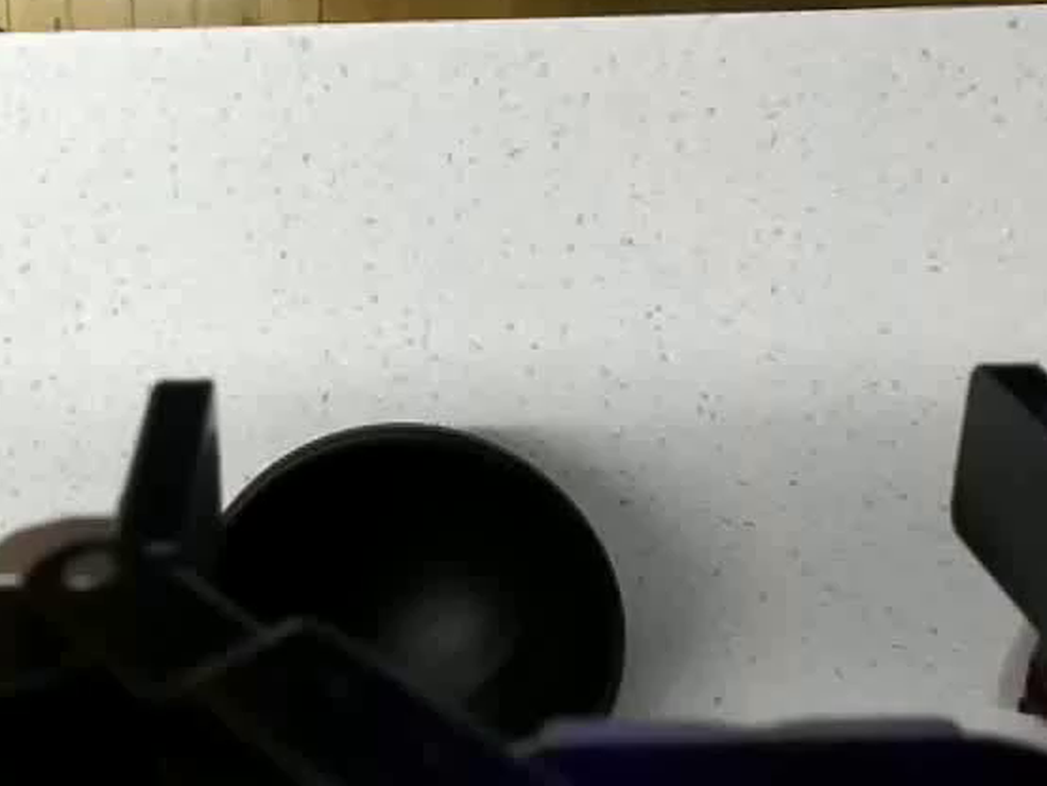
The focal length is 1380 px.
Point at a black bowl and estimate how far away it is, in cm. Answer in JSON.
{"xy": [405, 537], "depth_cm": 40.7}
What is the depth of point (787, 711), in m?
0.445
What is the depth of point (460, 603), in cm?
42.0
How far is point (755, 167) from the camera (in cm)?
42.0
